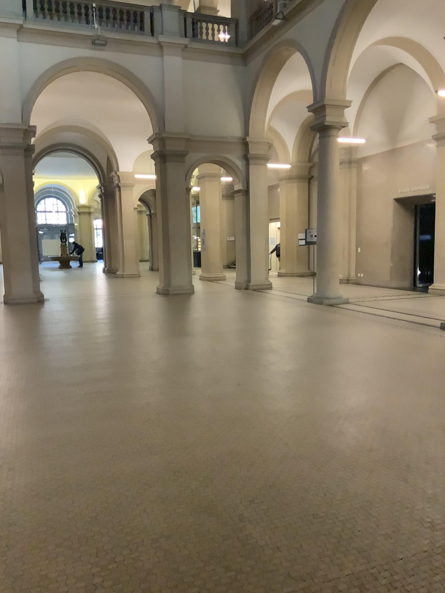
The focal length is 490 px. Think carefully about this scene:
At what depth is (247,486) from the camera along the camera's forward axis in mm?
3111

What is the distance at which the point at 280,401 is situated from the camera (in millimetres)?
4711

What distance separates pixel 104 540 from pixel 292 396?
2609 mm

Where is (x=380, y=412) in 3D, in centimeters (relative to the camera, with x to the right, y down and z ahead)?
(140, 108, 433)

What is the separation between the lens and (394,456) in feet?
11.4

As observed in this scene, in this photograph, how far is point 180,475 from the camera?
329 cm

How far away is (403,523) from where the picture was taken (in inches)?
105

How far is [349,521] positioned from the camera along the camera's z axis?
270 centimetres

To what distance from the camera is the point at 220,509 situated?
9.36ft

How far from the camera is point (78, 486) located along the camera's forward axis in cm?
315

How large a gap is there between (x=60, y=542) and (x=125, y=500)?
476 mm

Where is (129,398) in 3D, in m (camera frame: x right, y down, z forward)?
(-0.90, 1.06, 4.81)

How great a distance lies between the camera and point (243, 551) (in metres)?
2.47

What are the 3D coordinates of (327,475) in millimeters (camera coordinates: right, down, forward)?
(694, 1219, 3240)
